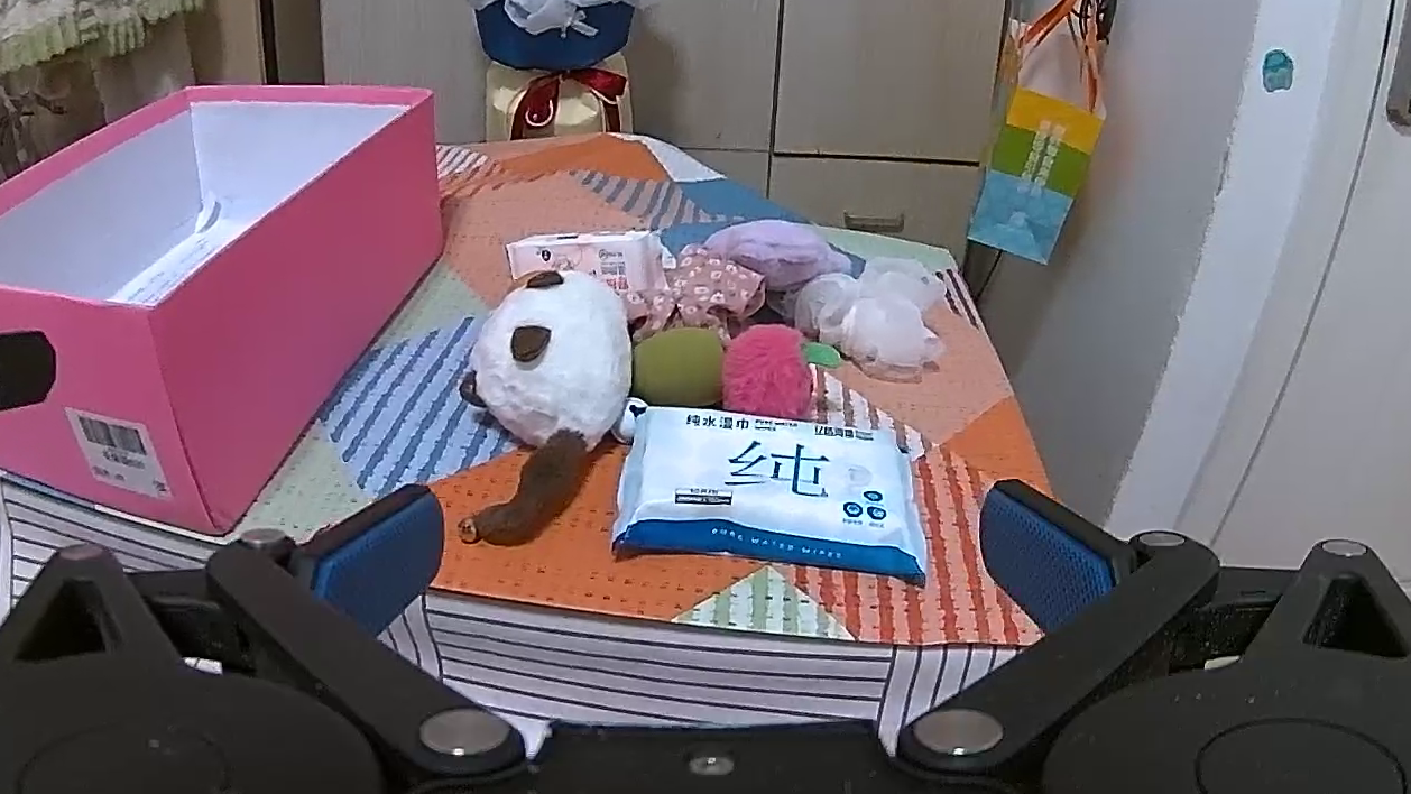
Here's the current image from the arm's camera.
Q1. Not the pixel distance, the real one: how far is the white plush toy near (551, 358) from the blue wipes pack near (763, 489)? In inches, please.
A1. 4.1in

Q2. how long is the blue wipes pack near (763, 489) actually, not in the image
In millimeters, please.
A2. 121mm

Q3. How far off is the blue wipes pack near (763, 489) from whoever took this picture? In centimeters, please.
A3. 32.3cm

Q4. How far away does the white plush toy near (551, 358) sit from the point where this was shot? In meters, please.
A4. 0.350m

